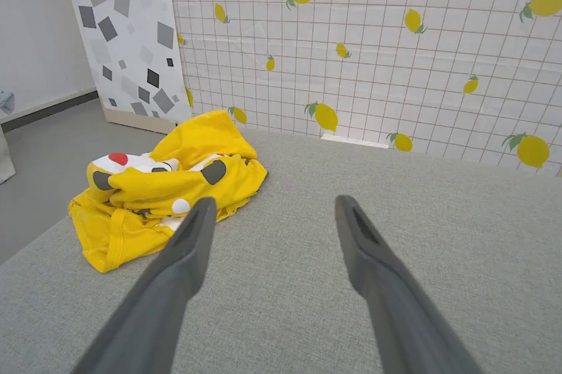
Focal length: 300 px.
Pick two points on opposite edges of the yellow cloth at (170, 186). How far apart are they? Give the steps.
Physical size ≈ 23.0 cm
Edge pixels: (75, 227), (254, 151)
Size in the image = sqrt((254 - 75)^2 + (227 - 151)^2) = 194 px
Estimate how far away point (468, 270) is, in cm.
25.9
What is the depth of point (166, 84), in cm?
120.0
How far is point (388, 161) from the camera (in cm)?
43.3
